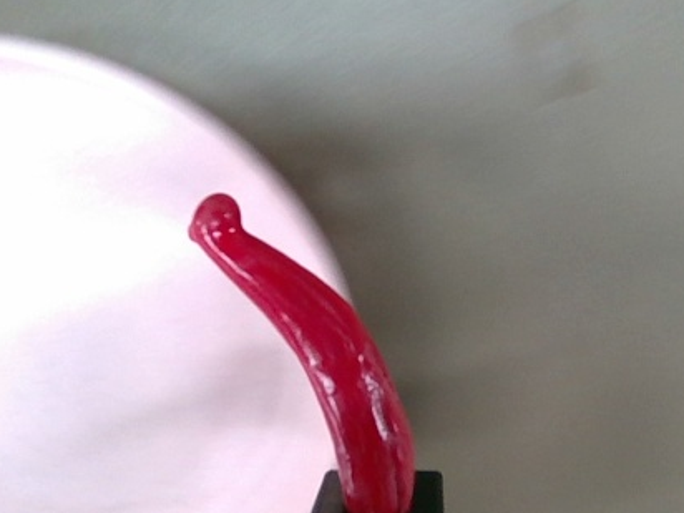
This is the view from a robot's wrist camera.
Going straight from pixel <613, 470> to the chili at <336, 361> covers 0.168 m.
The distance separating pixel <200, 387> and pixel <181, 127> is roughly 0.089 m.
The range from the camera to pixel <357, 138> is 0.209 m.
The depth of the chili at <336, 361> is 0.137 m.
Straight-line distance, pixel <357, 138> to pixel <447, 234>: 0.045 m.
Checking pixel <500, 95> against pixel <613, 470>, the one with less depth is pixel <500, 95>.
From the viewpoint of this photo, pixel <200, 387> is 0.225 m away.
